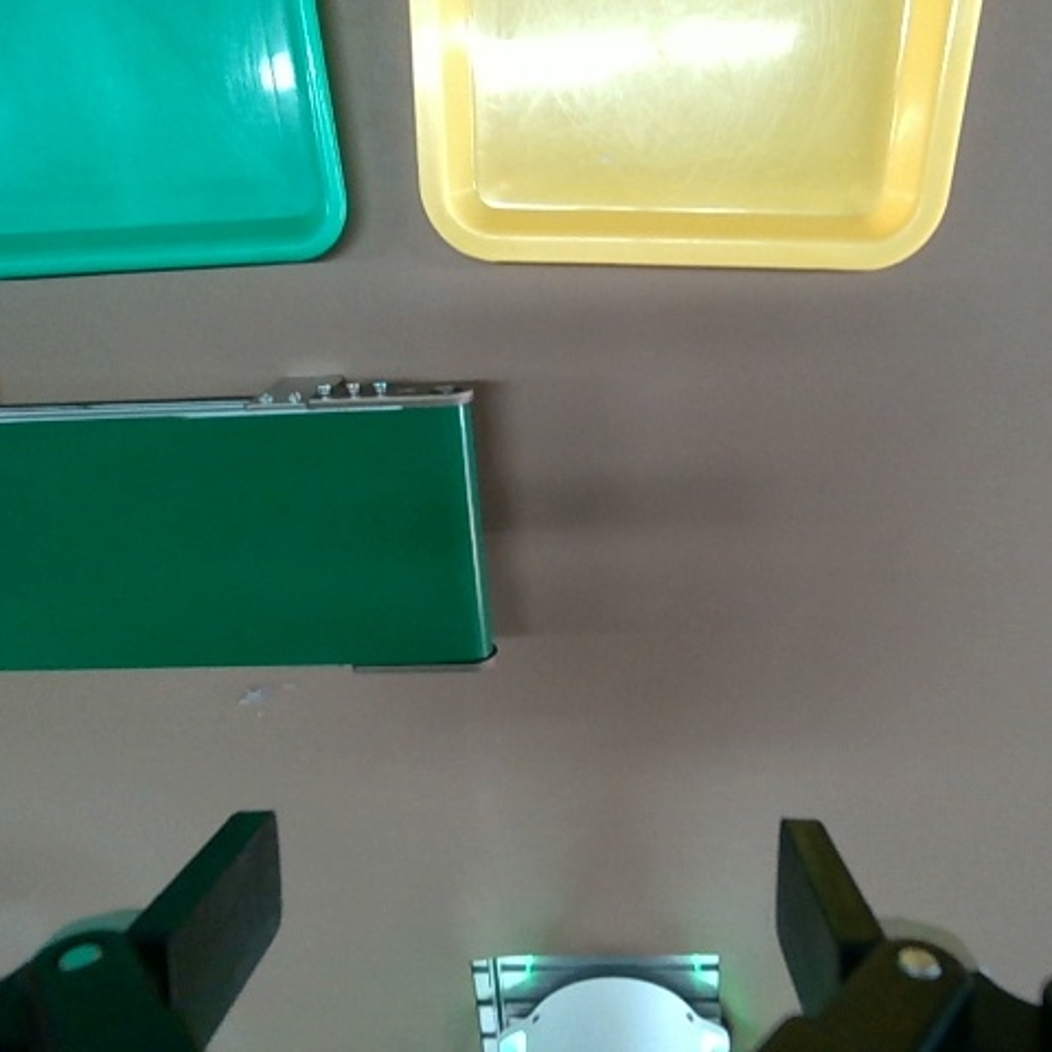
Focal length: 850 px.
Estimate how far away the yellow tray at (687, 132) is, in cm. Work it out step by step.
True size ≈ 26.1 cm
Opposite edges: (419, 134), (956, 134)
Size in pixels = 956 - 419 = 537 px
Depth = focal length × true size / size in pixels = 850 × 26.1 / 537 = 41.3 cm
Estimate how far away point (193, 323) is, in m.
0.483
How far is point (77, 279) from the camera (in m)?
0.474
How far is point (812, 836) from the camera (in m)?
0.138
